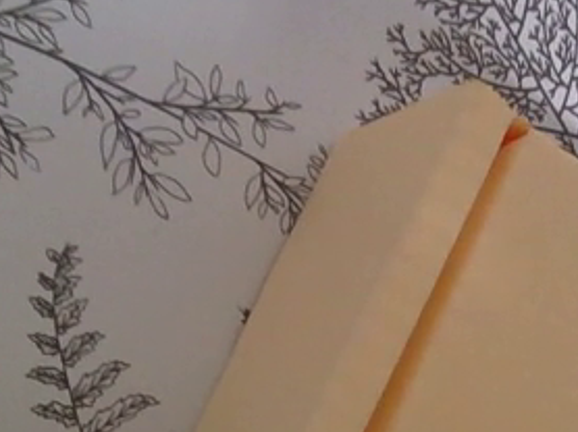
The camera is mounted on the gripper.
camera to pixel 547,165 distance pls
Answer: ~3.9 in
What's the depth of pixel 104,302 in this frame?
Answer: ~4.5 in
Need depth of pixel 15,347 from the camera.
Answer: ~4.3 in
